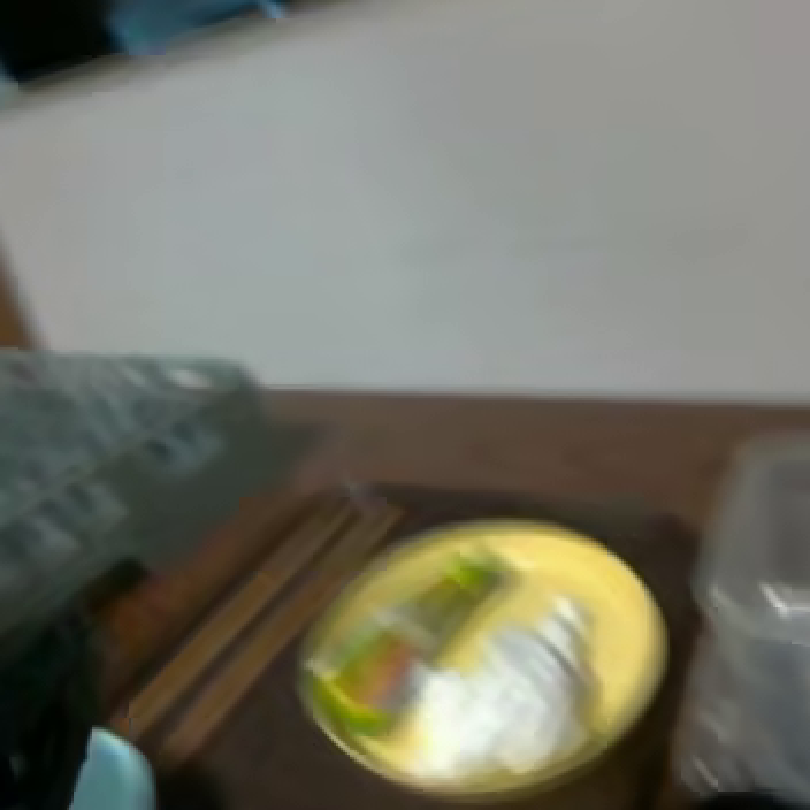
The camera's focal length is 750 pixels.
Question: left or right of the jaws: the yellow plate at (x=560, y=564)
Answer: right

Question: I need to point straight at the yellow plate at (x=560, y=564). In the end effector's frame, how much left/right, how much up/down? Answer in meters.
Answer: 0.062 to the right, 0.209 down

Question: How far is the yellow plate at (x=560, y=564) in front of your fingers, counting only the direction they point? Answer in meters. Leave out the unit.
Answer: 0.294

